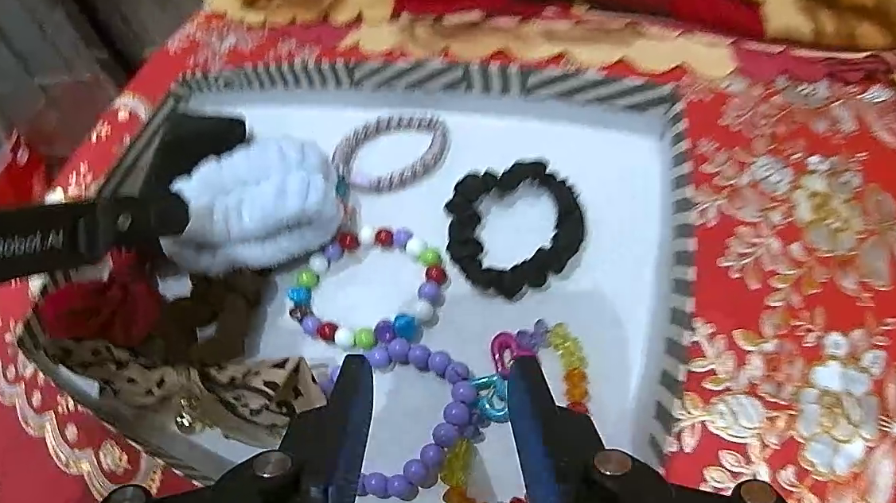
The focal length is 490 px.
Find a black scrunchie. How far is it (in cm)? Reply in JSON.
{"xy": [465, 247], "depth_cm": 21.8}
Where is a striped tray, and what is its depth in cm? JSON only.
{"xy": [615, 137], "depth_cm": 24.4}
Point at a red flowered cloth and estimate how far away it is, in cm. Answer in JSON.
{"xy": [840, 265], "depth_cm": 17.8}
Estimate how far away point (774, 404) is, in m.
0.158
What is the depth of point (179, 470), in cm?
15.9
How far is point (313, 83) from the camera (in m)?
0.289
